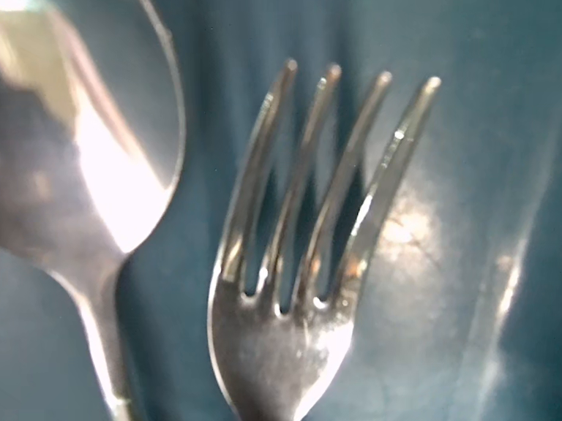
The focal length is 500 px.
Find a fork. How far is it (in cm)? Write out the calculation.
Position in the image: (281, 346)
Edge pixels: (208, 326), (339, 368)
Apparent size = sqrt((339 - 208)^2 + (368 - 326)^2) = 138 px
Actual size: about 2.3 cm
Depth = focal length * actual size / apparent size = 500 * 2.3 / 138 = 8.3 cm
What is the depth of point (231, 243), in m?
0.07
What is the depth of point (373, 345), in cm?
8.2
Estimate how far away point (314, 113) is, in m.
0.06
